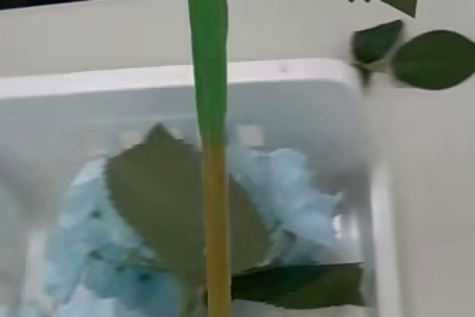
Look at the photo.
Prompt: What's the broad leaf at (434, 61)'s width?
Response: 0.065 metres

